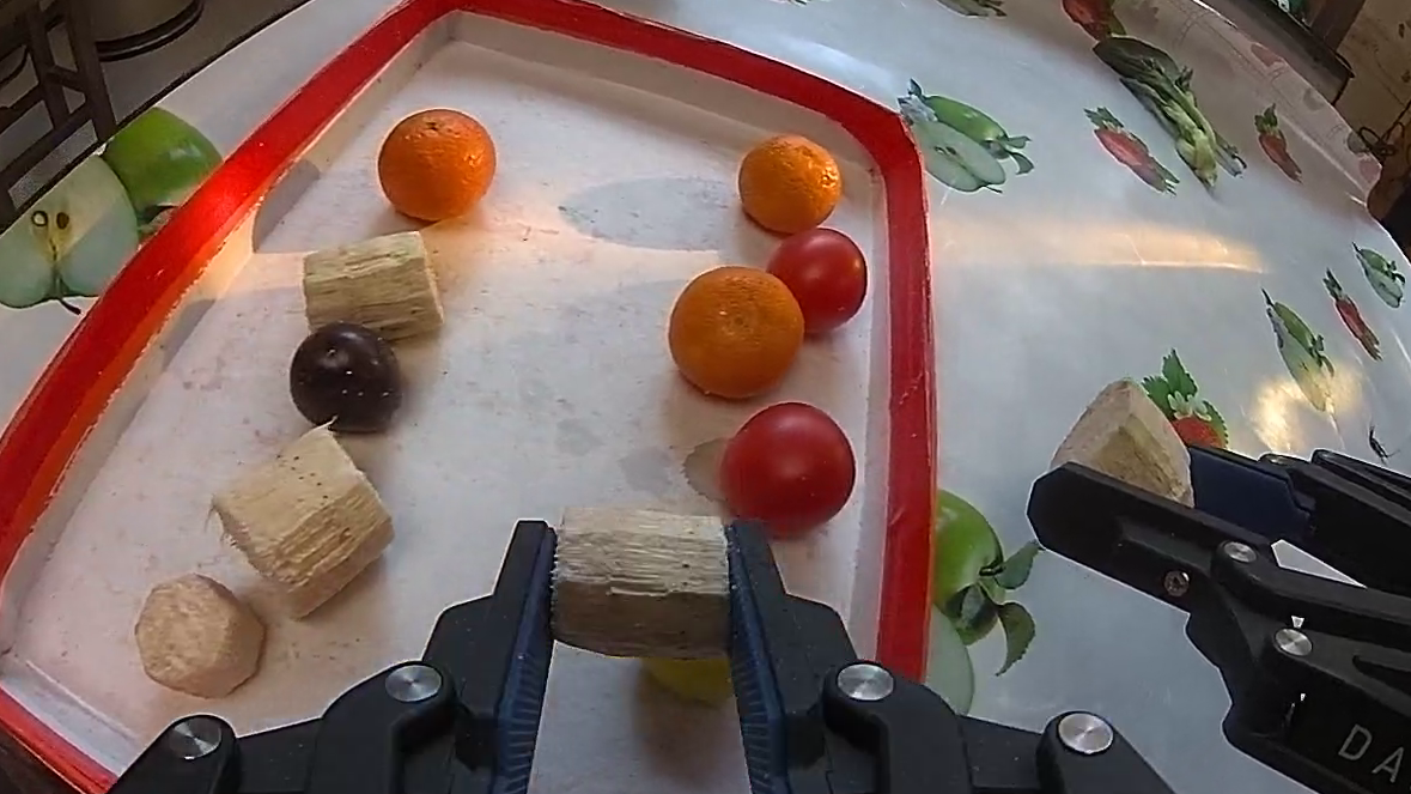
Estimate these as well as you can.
Input: In image pixels, stepping by dx = x of the dark round fruit seen at (344, 380) minus x of the orange seen at (735, 326) moves you which way, right or left?
Output: left
Input: Does a rightward nudge carry the dark round fruit seen at (344, 380) toward the centre or away from the centre of the image?
Output: toward the centre
